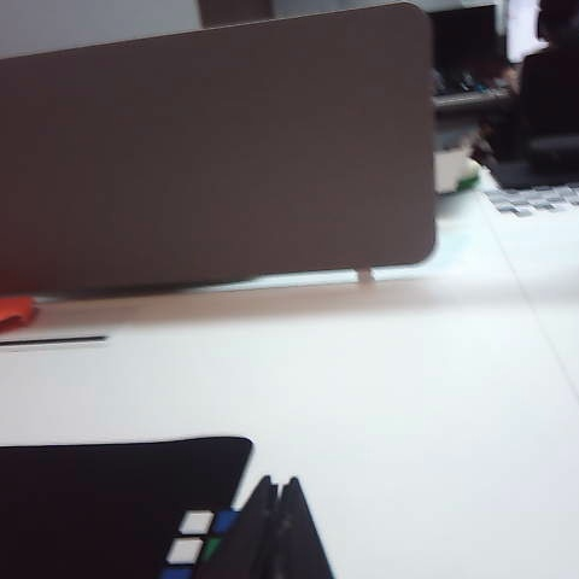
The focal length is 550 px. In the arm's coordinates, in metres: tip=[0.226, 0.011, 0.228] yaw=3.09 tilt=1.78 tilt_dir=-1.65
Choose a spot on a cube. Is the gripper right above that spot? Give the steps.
Cube: pixel (197, 536)
Spot straight below the gripper: below the picture
Offset right in the picture ≈ -0.086 m
Offset up in the picture ≈ 0.157 m
Picture right, in the arm's axes = (cos(yaw), sin(yaw)) = (cos(3.09), sin(3.09)) = (-0.999, 0.052)
Picture up, in the arm's axes = (-sin(yaw), cos(yaw)) = (-0.052, -0.999)
Move = offset right × picture right + offset up × picture up = -0.086 × (-0.999, 0.052) + 0.157 × (-0.052, -0.999) = (0.078, -0.161) m
Goal = tip + move = (0.226, 0.011) + (0.078, -0.161) = (0.304, -0.150) m
Distance to move = √(0.078² + (-0.161)²) = 0.179 m
Lined up (within 0.02 m)? 0.179 ≥ 0.02, so no
